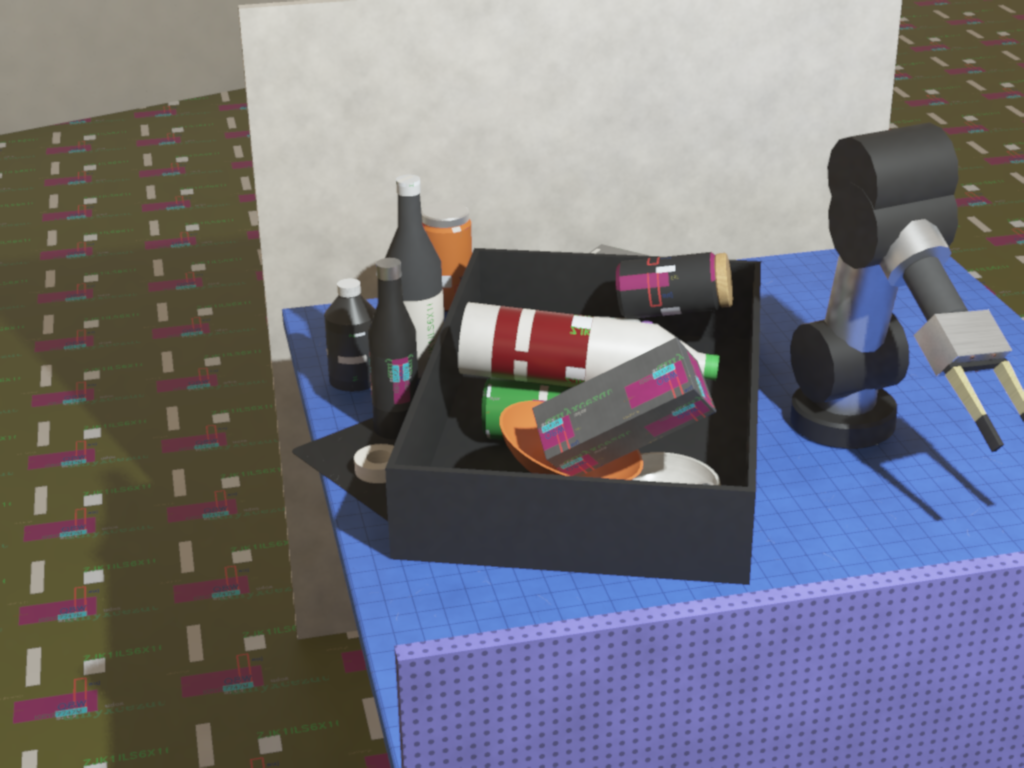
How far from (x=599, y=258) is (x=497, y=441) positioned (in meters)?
0.36

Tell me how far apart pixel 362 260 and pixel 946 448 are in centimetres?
102.0

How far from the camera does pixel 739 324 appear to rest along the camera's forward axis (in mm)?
2291

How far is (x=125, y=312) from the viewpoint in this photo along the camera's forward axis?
414.8 cm

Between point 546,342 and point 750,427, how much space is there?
27.4 cm

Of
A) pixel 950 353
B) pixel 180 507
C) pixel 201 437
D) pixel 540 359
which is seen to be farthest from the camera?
pixel 201 437

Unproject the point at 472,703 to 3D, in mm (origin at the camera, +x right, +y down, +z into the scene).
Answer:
(-32, 260, 1333)

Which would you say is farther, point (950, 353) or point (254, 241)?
point (254, 241)

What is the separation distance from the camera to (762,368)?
2229 millimetres

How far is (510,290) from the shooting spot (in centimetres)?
231.7

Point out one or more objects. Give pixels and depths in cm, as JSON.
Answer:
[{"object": "box", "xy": [623, 409], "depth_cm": 180.4}, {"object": "jar", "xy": [673, 285], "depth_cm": 216.0}]

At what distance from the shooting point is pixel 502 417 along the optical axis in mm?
1879

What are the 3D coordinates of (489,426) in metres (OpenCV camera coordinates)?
(-0.028, 0.053, 2.023)

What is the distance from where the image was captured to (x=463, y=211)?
234.9cm

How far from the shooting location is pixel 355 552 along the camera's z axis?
6.073 ft

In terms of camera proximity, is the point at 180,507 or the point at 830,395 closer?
the point at 830,395

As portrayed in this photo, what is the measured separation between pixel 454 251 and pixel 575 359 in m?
0.45

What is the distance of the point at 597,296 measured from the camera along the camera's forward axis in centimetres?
230.2
